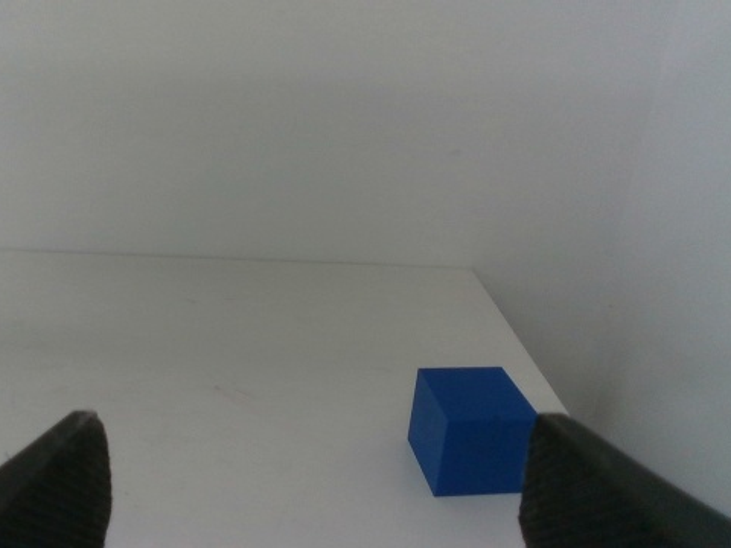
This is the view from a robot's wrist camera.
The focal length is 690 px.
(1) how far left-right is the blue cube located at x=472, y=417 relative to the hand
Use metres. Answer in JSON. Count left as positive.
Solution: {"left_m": -0.089}
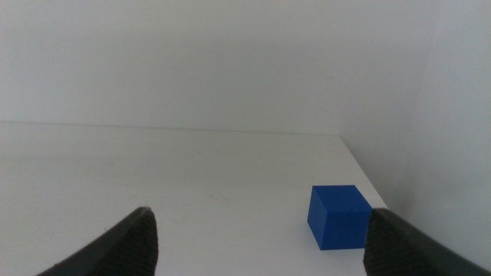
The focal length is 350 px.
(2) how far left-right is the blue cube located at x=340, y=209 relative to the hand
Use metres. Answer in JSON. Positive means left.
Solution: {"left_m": -0.090}
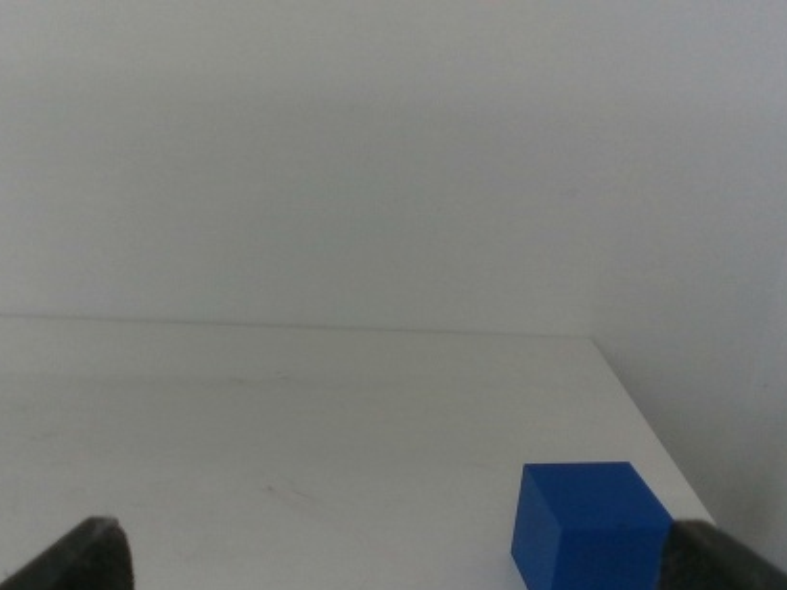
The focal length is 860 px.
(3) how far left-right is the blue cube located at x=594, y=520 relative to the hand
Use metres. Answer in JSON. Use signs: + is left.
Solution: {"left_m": -0.092}
